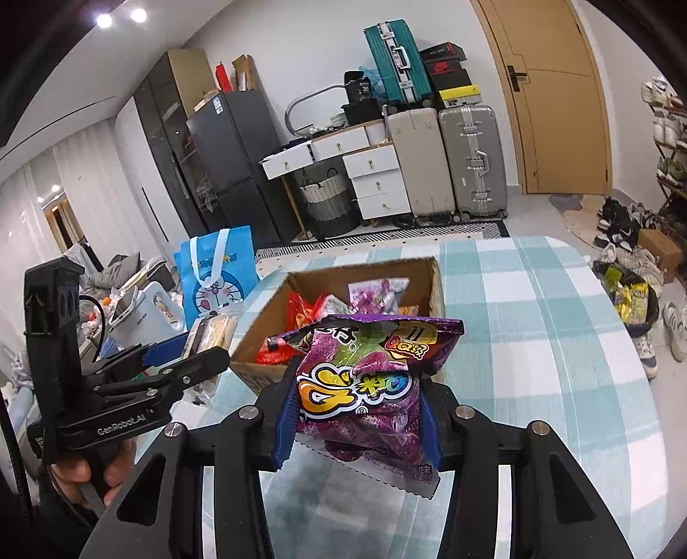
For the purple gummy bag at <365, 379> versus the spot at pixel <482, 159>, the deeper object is the spot at pixel <482, 159>.
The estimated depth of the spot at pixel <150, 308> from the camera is 0.5 m.
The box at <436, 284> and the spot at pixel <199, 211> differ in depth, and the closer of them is the box at <436, 284>.
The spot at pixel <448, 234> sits 1.6 m from the camera.
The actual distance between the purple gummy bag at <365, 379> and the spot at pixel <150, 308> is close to 0.7 m.
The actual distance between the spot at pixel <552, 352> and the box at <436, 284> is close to 0.2 m.
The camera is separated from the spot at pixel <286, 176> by 2.1 m.
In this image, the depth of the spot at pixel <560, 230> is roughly 1.3 m.
